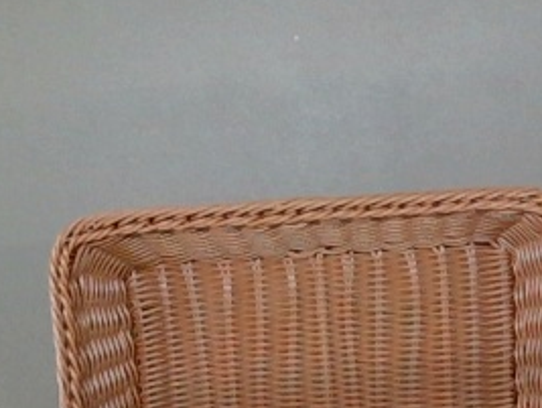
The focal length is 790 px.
Can you tell how far the spot at pixel (61, 204) is from the camera? Depth: 0.581 m.
Can you tell how far the spot at pixel (540, 352) is from the camera? Depth: 0.512 m.
Can you tell how far the spot at pixel (120, 47) is from the camera? Depth: 0.579 m.
Can you tell how far the spot at pixel (289, 167) is from the camera? Depth: 0.566 m.
Can you tell how far the spot at pixel (407, 360) is from the camera? Depth: 0.547 m.
